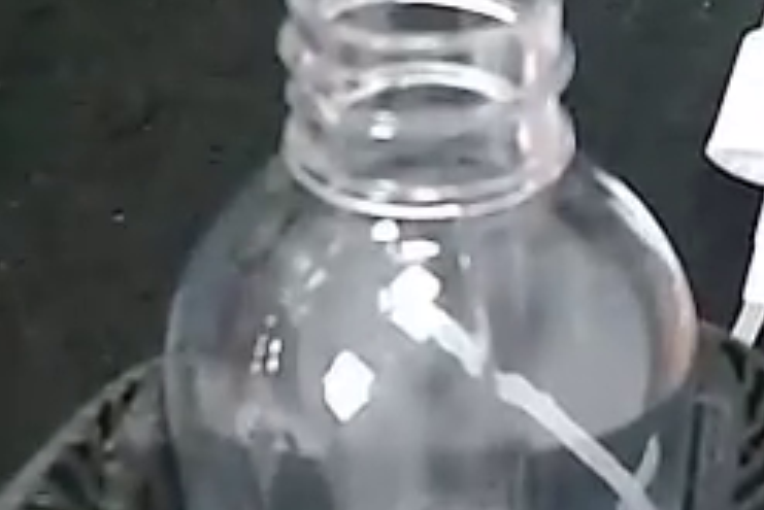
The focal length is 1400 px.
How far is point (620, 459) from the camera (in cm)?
11.0
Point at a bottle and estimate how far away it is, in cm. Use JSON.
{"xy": [434, 353], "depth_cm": 10.6}
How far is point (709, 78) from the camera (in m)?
0.189
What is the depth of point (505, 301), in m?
0.106
